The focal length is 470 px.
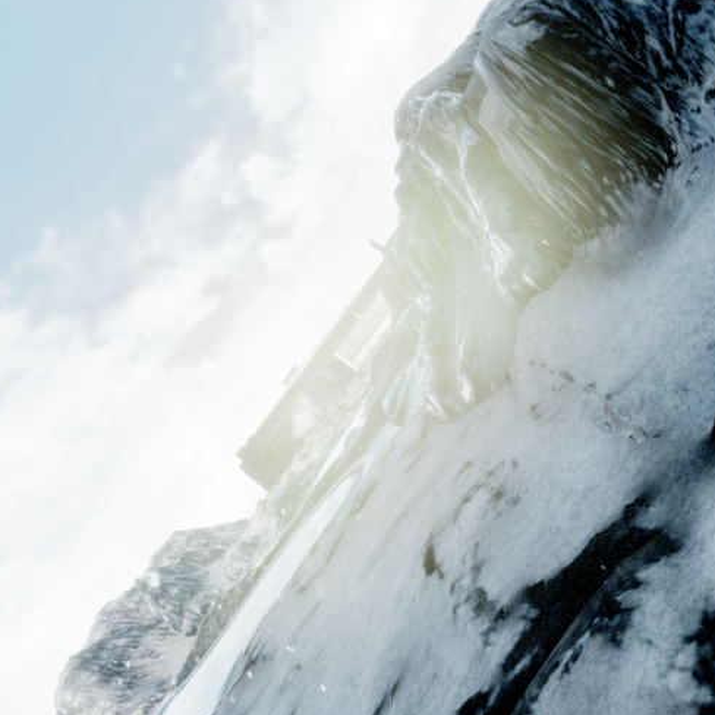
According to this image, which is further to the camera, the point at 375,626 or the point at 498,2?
the point at 375,626

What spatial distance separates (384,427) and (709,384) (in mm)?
13474

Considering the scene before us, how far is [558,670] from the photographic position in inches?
105

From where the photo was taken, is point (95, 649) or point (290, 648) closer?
point (290, 648)

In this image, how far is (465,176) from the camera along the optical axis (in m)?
7.29

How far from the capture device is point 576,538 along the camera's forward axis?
377 cm

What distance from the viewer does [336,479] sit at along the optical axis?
1906 centimetres

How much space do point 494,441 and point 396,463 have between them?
4426 millimetres

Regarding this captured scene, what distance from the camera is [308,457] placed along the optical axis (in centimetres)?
3687

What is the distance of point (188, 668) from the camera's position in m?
20.2

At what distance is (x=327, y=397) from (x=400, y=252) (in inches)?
1578

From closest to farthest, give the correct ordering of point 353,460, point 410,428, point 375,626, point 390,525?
point 375,626, point 390,525, point 410,428, point 353,460

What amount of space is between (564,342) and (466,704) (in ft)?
13.7

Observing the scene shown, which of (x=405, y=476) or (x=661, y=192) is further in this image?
(x=405, y=476)

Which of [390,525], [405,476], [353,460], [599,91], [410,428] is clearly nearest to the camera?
[599,91]

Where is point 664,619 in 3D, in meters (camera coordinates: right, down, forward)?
(1.44, 1.23, 2.45)

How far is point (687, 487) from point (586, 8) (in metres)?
4.34

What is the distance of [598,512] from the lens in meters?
3.78

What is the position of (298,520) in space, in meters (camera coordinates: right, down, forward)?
(-2.64, 6.99, 20.50)

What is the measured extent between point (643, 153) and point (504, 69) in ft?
5.70

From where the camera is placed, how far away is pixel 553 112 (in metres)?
5.26

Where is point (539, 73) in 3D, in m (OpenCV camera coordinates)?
(1.92, -3.03, 5.03)

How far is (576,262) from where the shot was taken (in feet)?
21.2
